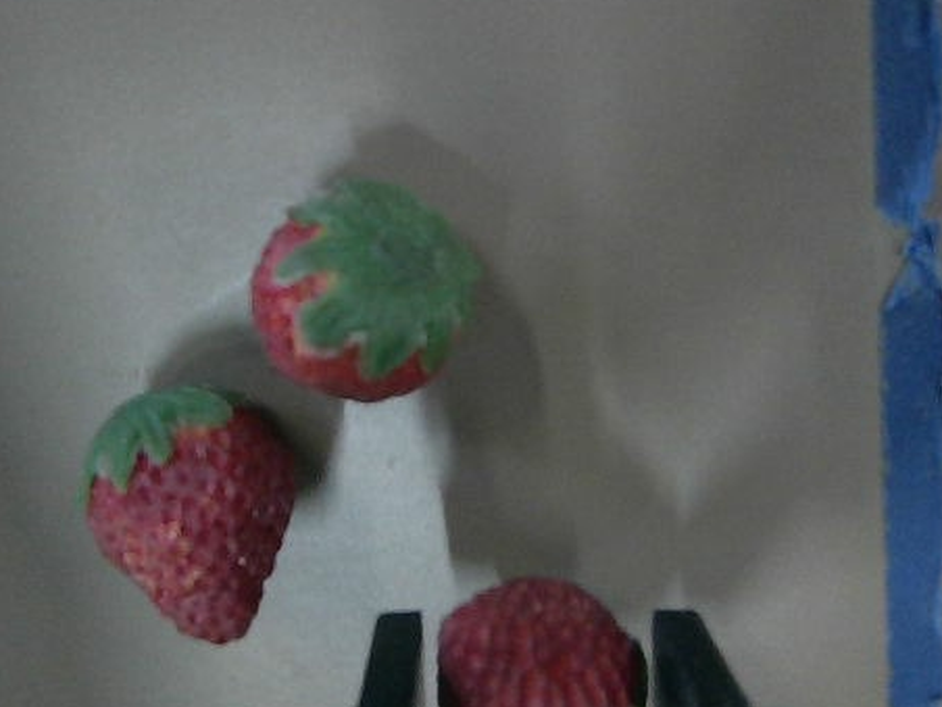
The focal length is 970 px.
The straight-line distance between the gripper tips and the strawberry near (190, 470) is 6.6 centimeters.
